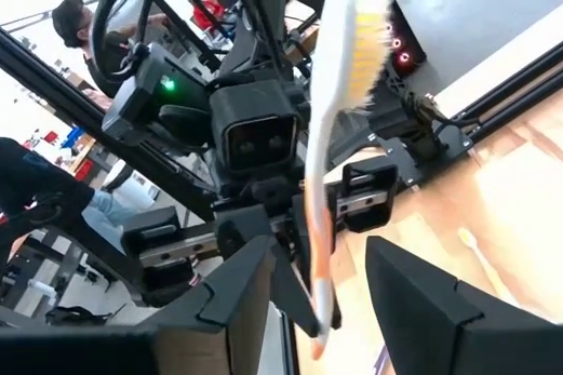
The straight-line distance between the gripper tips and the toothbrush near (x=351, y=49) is 5.9 centimeters.
